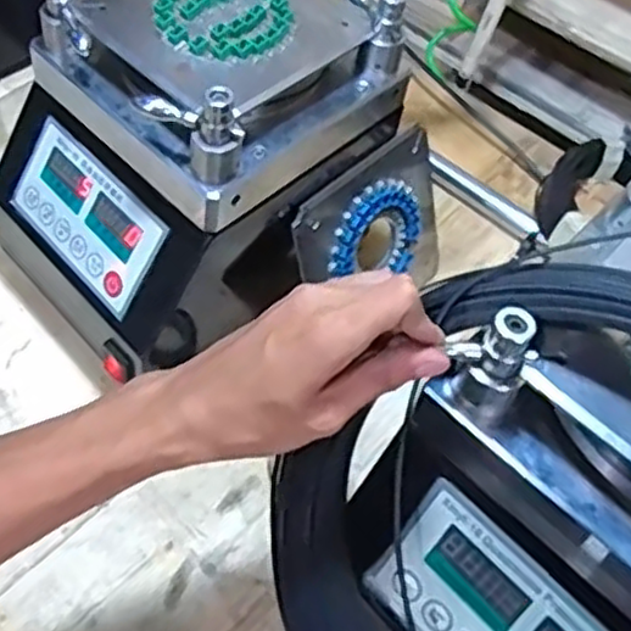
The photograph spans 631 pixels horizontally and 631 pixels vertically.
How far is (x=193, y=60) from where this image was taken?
52.7 centimetres

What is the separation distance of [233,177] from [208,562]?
29.3 centimetres

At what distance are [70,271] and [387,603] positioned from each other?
32.6cm

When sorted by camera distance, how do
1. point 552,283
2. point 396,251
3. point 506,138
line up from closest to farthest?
point 552,283 → point 396,251 → point 506,138

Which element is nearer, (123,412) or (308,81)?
(123,412)

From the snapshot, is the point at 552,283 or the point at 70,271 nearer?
the point at 552,283

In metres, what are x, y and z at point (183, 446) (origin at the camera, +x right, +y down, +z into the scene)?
(-0.067, 0.063, 0.406)

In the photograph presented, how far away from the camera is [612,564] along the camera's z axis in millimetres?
572

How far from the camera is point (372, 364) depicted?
40.9cm

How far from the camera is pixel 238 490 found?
65.9 cm

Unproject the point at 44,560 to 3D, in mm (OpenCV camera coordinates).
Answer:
(-201, 176, 606)

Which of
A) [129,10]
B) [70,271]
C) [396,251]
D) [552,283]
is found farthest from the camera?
[396,251]

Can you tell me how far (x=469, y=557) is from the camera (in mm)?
487

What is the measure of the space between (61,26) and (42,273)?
0.256 m

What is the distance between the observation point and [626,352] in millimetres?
437

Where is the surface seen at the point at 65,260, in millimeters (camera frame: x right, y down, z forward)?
(-200, -44, 616)

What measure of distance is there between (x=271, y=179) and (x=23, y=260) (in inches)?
11.96

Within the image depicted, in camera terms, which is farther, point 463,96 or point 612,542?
point 463,96

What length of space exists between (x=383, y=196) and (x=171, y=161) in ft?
0.710

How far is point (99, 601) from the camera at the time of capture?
23.62 inches

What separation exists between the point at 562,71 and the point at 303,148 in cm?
63.2

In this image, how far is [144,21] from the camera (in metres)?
0.540

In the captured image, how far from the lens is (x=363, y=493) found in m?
0.523
